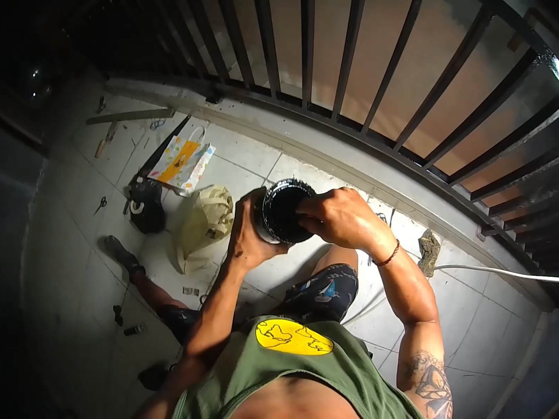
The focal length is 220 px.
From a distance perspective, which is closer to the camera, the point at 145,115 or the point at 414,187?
the point at 414,187

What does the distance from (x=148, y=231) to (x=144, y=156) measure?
40.6cm

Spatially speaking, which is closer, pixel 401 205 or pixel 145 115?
pixel 401 205

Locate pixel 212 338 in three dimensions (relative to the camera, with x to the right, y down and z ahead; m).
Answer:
(-0.121, 0.227, 0.319)

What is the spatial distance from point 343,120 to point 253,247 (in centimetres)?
46.2

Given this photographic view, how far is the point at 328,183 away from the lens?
0.831m

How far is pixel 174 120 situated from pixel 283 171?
696 millimetres

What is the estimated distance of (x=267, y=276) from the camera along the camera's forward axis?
0.790 m

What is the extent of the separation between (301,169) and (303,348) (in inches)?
26.75

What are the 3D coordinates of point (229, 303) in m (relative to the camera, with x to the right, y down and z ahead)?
(-0.088, 0.161, 0.340)

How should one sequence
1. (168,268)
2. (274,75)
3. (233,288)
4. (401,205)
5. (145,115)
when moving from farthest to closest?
(145,115) > (168,268) > (401,205) > (274,75) > (233,288)

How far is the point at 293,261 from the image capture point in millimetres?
787

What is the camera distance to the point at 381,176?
68.1 centimetres

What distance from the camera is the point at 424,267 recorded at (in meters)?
0.705

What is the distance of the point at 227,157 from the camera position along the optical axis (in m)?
0.900

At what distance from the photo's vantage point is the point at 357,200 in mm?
260

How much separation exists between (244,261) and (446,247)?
0.852m

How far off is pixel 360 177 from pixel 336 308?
46.0 centimetres

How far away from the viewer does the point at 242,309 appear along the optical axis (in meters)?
0.640

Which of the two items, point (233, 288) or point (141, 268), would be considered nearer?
point (233, 288)

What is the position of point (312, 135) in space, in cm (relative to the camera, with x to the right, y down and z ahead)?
(11.7, -26.4, 73.3)

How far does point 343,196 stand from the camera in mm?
255

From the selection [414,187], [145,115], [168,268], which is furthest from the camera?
[145,115]
